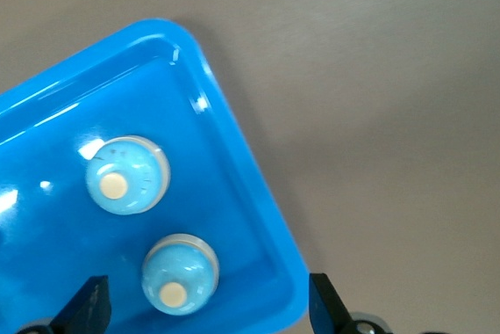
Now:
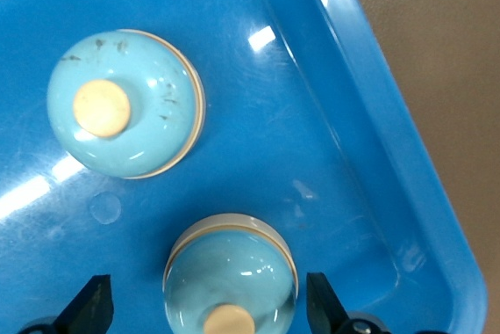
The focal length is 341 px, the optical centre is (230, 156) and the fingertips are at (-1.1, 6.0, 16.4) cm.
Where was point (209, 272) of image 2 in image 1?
[166, 265]
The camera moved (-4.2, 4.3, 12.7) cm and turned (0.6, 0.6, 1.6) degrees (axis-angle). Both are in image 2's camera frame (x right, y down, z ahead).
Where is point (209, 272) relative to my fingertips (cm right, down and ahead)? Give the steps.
Same point in image 1: (166, 265)
Lens distortion: small
Without the rotation = (166, 265) rotated by (-0.6, -0.6, -1.6) degrees = (165, 271)
Disparity in x = 165 - 209 = -44 px
Pixels from centre = 165 - 230 = -65 px
Depth = (focal length · move right - pixels from centre · move ahead) / disparity = (341 · (-4.2) - (-65) · 12.7) / (-44) = (-1432.2 - (-825.5)) / (-44) = -606.7 / (-44) = 13.8 cm
Right of the camera = (x - centre x) · depth / focal length = (209 - 230) · 13.8 / 341 = -0.8 cm
Down from the camera = (y - centre y) · depth / focal length = (272 - 156) · 13.8 / 341 = 4.7 cm
From the fingertips = (right, down, depth) - fingertips = (-0.8, 4.7, 13.8) - (-1.1, 6.0, 16.4) = (0.3, -1.3, -2.6) cm
Would closing now pinch that exact spot? maybe
